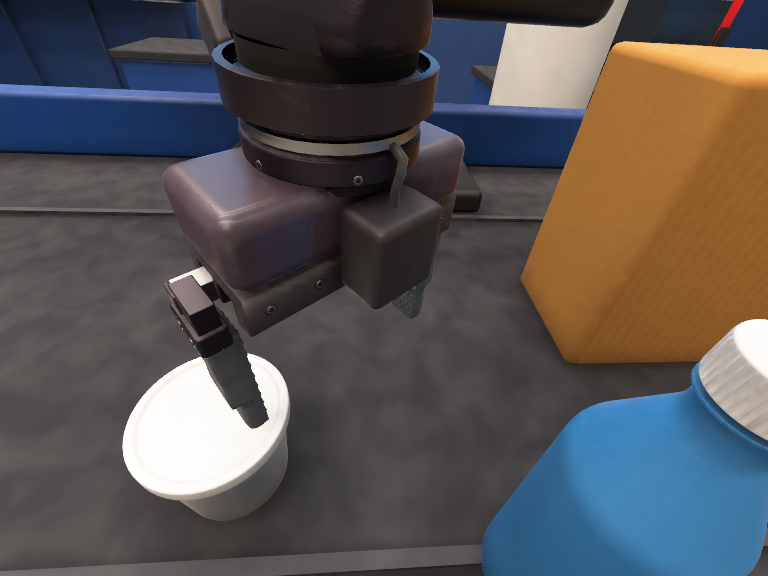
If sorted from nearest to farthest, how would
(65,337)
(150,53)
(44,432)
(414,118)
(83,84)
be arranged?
(414,118), (44,432), (65,337), (150,53), (83,84)

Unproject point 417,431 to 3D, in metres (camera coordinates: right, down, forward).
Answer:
(0.028, 0.122, 0.300)

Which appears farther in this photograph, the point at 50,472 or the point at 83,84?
the point at 83,84

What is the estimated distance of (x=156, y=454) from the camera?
0.200 metres

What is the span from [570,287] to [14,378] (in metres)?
0.524

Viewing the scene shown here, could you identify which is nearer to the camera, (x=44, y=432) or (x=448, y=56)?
(x=44, y=432)

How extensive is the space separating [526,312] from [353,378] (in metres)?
0.221

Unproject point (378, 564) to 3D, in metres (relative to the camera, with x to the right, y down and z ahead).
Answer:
(-0.003, 0.175, 0.223)

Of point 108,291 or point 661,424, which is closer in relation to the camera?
point 661,424

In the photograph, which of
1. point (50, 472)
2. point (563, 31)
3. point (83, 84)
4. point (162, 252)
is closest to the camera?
point (50, 472)

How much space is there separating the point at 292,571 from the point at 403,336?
0.217 meters

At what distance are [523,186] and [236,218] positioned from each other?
691mm

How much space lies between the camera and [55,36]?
11.403ft

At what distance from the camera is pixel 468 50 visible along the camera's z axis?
375.1cm

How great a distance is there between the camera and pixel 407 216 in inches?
4.61

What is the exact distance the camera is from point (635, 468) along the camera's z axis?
0.117 metres

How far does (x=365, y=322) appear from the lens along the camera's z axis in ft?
1.286

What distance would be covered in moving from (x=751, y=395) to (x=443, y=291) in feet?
1.153

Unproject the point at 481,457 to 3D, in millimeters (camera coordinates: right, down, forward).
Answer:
(79, 137, 286)

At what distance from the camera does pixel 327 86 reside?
0.087m

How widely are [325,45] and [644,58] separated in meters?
0.291

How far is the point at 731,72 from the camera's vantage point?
202 millimetres

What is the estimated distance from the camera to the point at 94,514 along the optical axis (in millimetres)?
243
